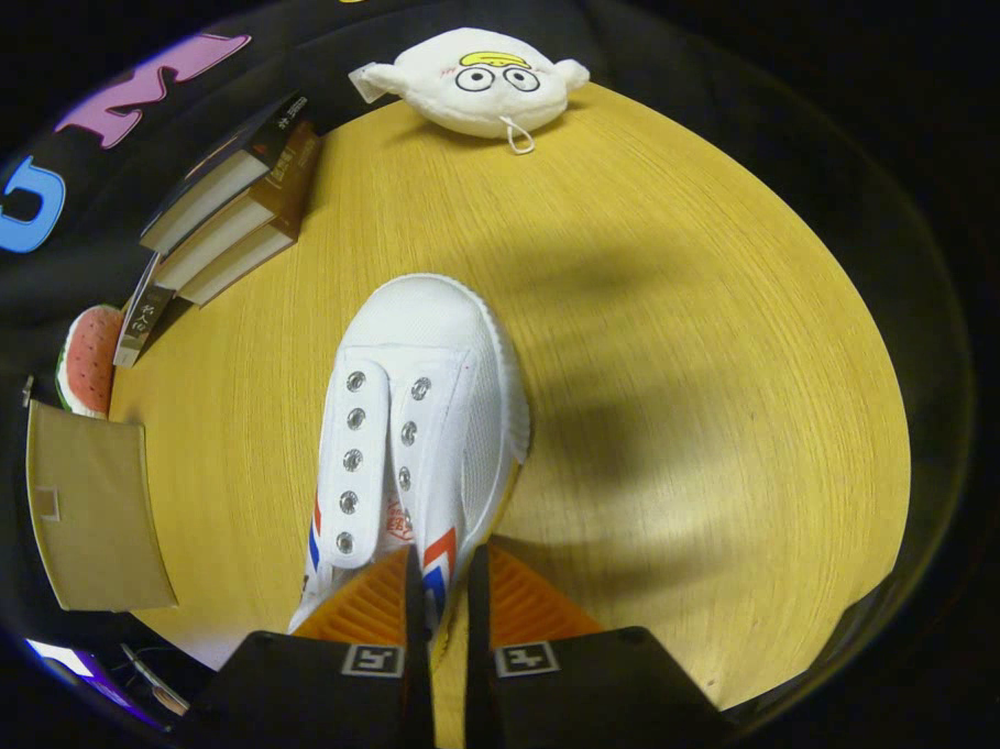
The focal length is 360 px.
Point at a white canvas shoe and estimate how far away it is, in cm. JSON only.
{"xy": [418, 406], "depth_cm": 13.9}
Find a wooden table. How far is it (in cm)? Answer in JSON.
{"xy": [704, 441], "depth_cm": 13.3}
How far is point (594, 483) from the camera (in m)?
0.151
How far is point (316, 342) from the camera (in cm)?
23.8
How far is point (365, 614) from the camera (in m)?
0.090
